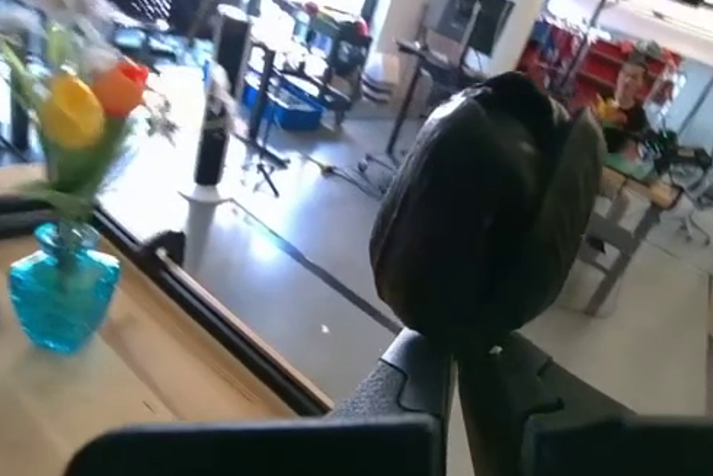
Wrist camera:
Q: How long is the blue vase in actual size in millimeters? Just the number.
A: 123
Q: Which has the larger distance to the camera, the dark tulip at (464, 296) or the blue vase?
A: blue vase
